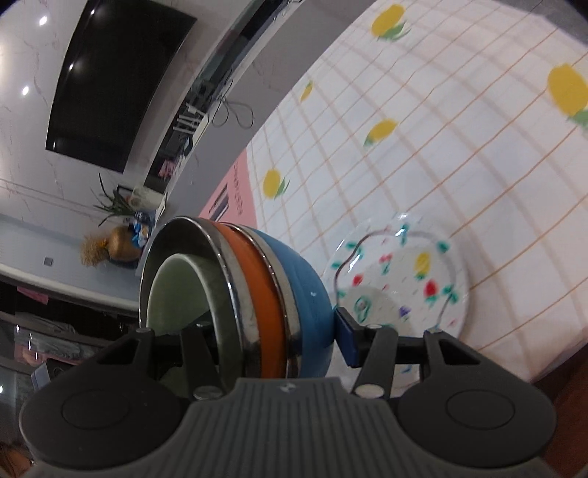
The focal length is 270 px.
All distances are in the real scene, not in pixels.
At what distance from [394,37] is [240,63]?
55.45 inches

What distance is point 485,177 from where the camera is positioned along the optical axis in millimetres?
186

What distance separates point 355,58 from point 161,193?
1994mm

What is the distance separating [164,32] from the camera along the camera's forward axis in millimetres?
1021

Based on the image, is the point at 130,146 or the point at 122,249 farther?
the point at 122,249

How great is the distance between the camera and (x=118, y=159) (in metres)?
1.567

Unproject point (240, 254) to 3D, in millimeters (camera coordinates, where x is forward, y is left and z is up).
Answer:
(109, 20, -3)

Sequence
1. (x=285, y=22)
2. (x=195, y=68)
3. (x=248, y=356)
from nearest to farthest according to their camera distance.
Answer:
1. (x=248, y=356)
2. (x=285, y=22)
3. (x=195, y=68)

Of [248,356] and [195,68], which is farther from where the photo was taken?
[195,68]

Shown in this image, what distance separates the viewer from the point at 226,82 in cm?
143.9

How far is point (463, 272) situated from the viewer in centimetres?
16.4

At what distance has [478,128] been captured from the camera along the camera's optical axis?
19.5cm

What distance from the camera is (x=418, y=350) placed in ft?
0.279

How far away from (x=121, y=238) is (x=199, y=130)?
4.121 feet

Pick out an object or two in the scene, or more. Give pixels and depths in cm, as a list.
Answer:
- white plate (400,283): 21.0 cm
- white lemon-print tablecloth (422,121): 24.9 cm

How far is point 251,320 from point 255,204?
407 millimetres

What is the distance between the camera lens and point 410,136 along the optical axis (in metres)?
0.259

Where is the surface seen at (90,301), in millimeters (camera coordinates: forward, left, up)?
(2149, 1954, -530)
